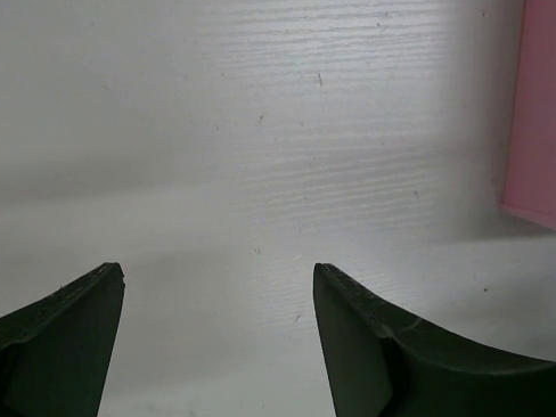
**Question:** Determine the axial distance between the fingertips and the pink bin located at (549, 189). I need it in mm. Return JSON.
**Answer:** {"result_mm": 61}

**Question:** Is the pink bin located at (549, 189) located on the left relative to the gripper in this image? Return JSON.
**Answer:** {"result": false}

